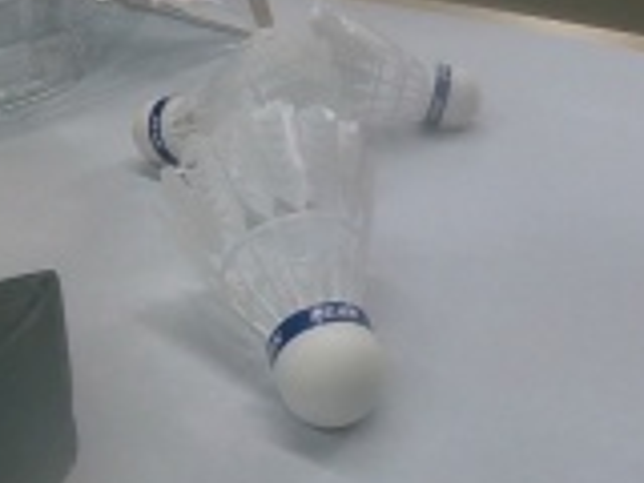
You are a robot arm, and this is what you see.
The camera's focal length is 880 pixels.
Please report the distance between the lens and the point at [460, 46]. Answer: 46.7 cm
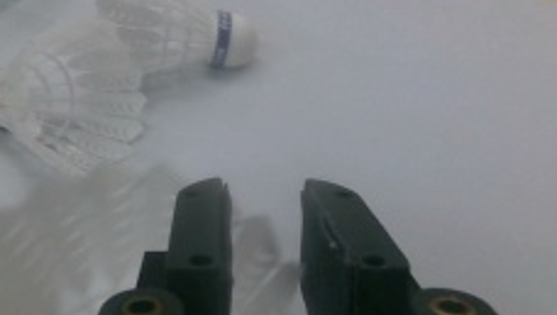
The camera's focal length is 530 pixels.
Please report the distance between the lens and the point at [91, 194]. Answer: 20.4 cm
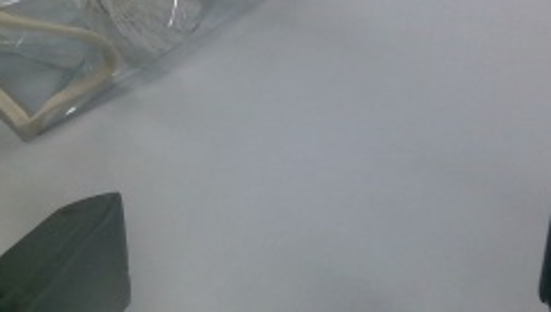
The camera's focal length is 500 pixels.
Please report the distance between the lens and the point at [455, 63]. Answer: 26.8 cm
